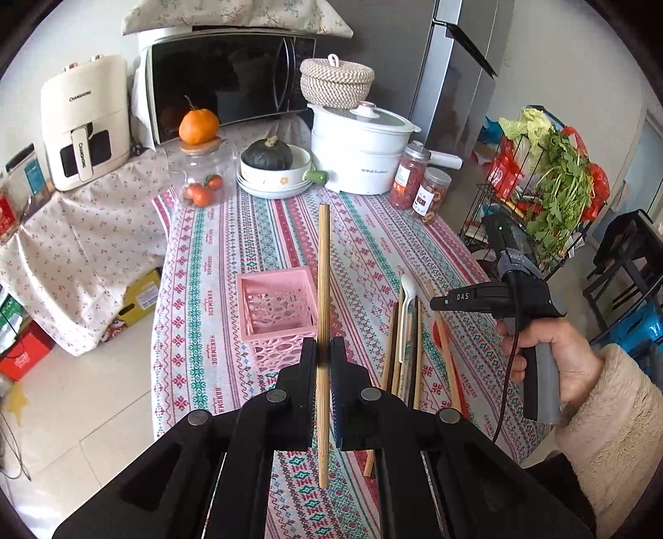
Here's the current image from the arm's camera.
Tell me how far into the scene the surface at (441, 244) sits, measured from the camera. Use inches. Say it as you would aloud.
Answer:
Twenty inches.
Which is at less depth: the surface at (356, 333) or the surface at (184, 174)?
Answer:
The surface at (356, 333).
Please report the distance between the lens and the surface at (221, 384). Use inches. Say it as you would aloud.
Answer:
Ten inches.
